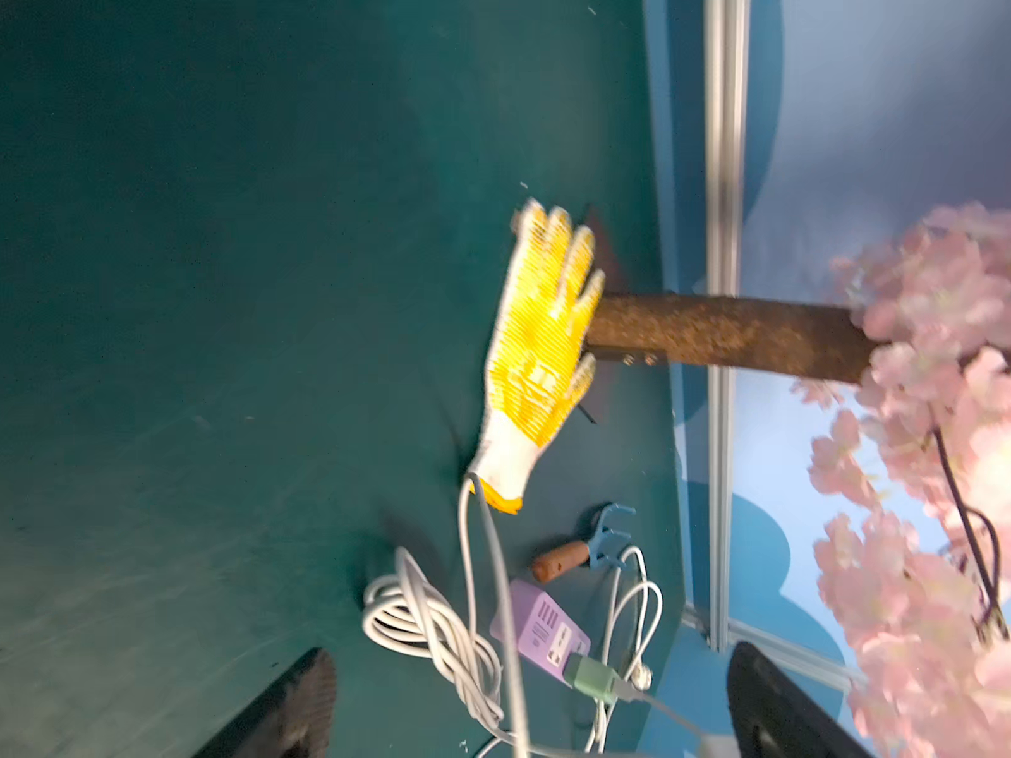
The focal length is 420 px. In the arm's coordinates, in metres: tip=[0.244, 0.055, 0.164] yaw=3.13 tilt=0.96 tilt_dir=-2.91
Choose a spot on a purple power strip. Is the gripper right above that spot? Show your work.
Purple power strip: pixel (550, 635)
Going straight down, the gripper lands at: (241, 479)
Offset right in the image: about 0.196 m
Offset up in the image: about -0.201 m
Image right, in the arm's axes = (cos(yaw), sin(yaw)) = (cos(3.13), sin(3.13)) = (-1.000, 0.012)
Image up, in the arm's axes = (-sin(yaw), cos(yaw)) = (-0.012, -1.000)
Move = offset right * image right + offset up * image up = 0.196 * (-1.000, 0.012) + (-0.201) * (-0.012, -1.000) = (-0.194, 0.203) m
New position = tip + move = (0.244, 0.055) + (-0.194, 0.203) = (0.050, 0.258) m
Length of the move = sqrt((-0.194)^2 + 0.203^2) = 0.281 m
Lined up (within 0.02 m)? 0.281 >= 0.02, so no
